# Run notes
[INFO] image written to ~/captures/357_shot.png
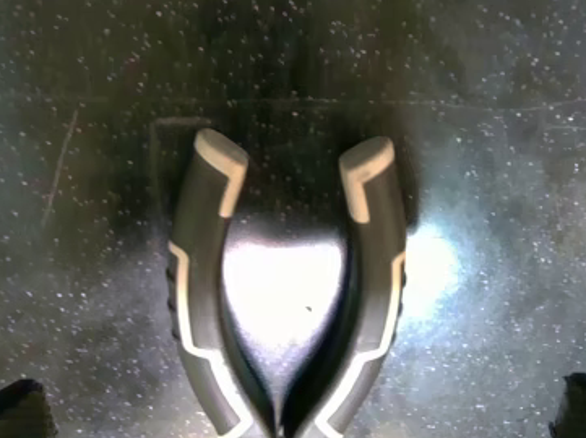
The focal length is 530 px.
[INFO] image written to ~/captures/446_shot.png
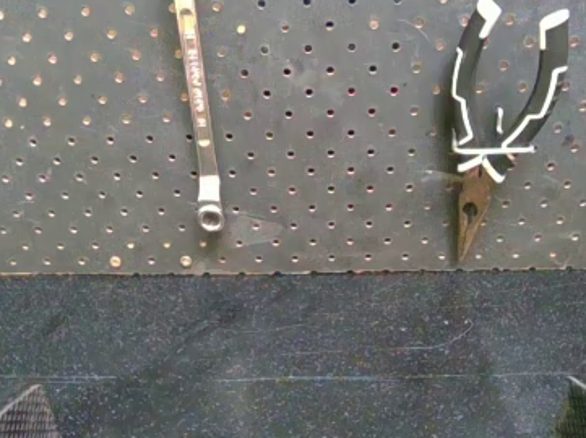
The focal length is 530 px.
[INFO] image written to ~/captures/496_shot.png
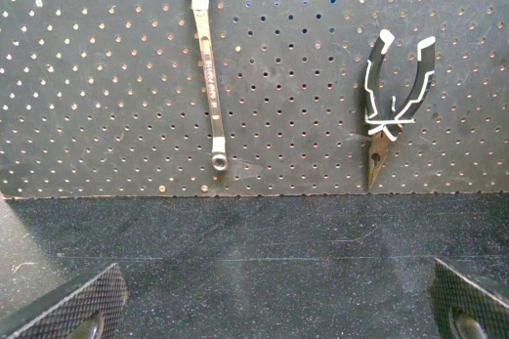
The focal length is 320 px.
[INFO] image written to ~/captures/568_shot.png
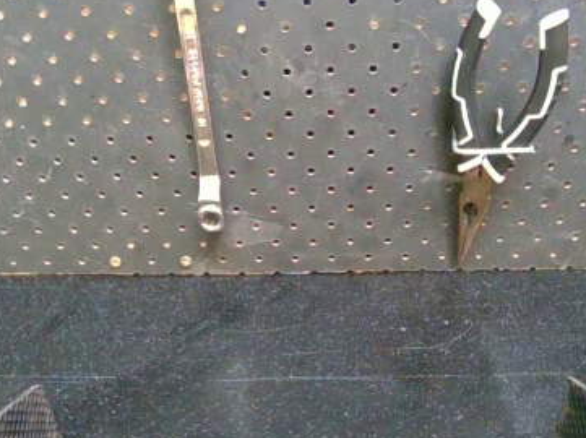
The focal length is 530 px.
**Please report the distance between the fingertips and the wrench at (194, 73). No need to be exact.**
Roughly 25 centimetres.

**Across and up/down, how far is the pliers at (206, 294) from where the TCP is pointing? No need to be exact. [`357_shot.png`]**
Left: 2 centimetres, then up: 1 centimetre.

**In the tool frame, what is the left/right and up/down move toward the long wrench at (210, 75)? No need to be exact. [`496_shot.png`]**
Left: 7 centimetres, then up: 1 centimetre.

